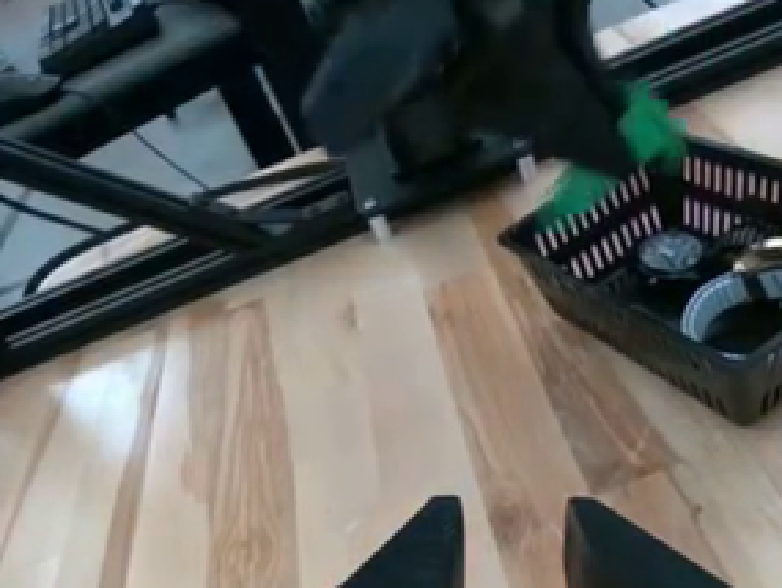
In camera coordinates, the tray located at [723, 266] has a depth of 14.1 inches.
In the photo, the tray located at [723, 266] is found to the right of the gripper.
